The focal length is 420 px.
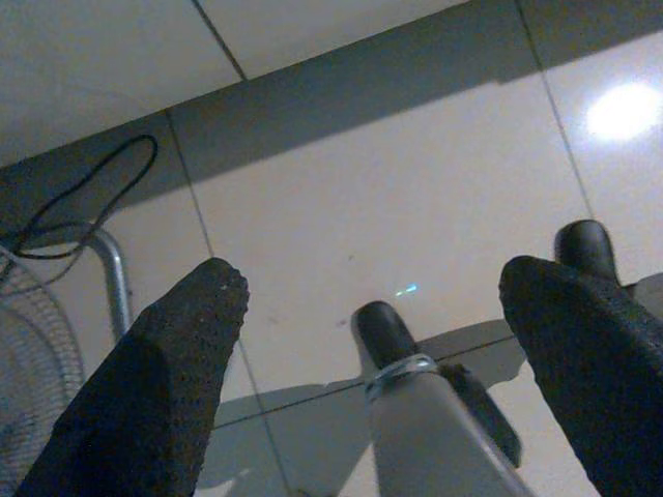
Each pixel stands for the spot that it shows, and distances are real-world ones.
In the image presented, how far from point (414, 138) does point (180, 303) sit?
0.619m

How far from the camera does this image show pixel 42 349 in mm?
678

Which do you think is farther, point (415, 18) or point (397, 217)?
point (397, 217)

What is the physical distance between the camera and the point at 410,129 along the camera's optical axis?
64.8cm

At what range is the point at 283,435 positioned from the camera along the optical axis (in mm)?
674

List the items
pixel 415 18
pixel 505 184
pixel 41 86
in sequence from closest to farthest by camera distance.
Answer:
pixel 41 86 → pixel 415 18 → pixel 505 184

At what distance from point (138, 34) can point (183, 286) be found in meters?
0.434

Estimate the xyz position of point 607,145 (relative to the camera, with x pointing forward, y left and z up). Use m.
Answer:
(0.628, -0.416, 0.159)

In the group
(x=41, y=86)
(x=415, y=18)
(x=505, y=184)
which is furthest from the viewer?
(x=505, y=184)

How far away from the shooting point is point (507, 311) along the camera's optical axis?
10.4cm

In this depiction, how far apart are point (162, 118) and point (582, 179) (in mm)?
667

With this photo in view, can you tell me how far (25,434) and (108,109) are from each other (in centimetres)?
53.4

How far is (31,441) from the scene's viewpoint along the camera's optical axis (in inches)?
26.39

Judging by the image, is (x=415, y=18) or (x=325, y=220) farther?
(x=325, y=220)

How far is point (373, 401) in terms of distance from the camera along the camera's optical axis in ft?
1.054

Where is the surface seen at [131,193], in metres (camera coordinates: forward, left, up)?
(0.684, 0.331, 0.093)

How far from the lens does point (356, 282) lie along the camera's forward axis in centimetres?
66.0

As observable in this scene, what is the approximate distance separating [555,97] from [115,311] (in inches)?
30.29

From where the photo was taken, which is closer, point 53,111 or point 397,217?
point 53,111

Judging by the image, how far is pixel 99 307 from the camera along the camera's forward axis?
688mm

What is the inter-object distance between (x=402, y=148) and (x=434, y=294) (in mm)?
232

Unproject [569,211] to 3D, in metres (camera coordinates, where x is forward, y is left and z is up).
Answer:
(0.634, -0.360, 0.058)

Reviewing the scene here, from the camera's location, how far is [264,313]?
67.4cm
